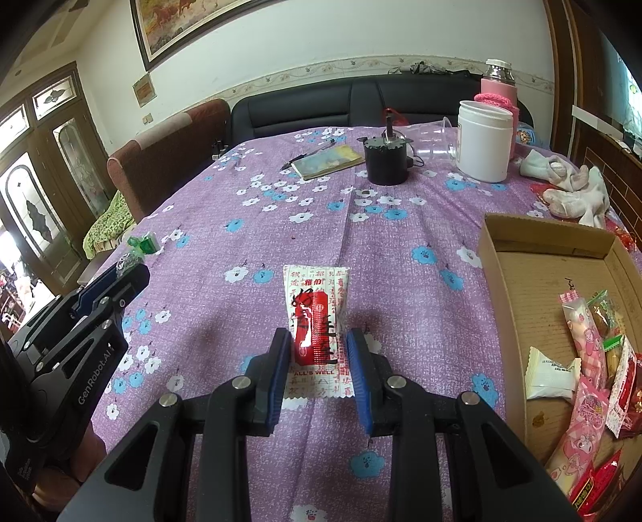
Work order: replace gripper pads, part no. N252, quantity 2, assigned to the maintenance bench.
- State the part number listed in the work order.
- The part number listed is N252.
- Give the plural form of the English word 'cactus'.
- Cacti or cactuses
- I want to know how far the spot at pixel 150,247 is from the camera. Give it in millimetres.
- 149 mm
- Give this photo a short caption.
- Gripper reaching for a wrapped snack
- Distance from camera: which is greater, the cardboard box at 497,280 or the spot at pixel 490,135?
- The spot at pixel 490,135
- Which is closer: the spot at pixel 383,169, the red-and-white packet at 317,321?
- The red-and-white packet at 317,321
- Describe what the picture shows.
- A black gripper is poised around a red-and-white snack packet on a purple floral tablecloth, with a cardboard box of packaged treats to the right and a sofa behind the table.
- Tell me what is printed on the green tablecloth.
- The tablecloth is actually purple, and it is printed with white and blue flowers.
